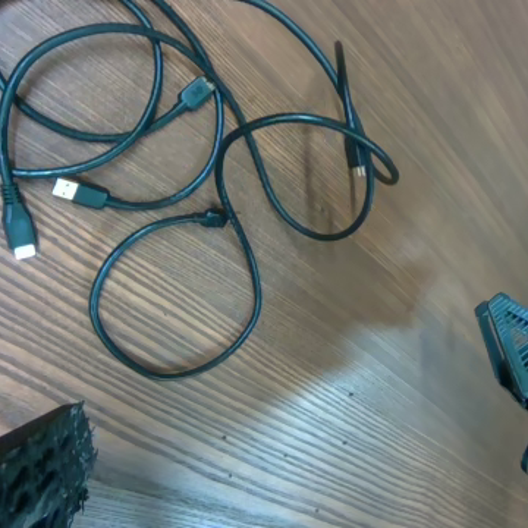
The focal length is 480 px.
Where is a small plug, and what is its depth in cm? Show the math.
Location: (18, 220)
Endpoints: (10, 184), (25, 258)
Size in pixels = sqrt((25 - 10)^2 + (258 - 184)^2) = 76 px
Real size ≈ 4.5 cm
Depth = focal length * real size / size in pixels = 480 * 4.5 / 76 = 28.4 cm
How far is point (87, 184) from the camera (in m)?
0.297
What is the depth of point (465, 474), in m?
0.609
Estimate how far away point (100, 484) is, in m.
0.339
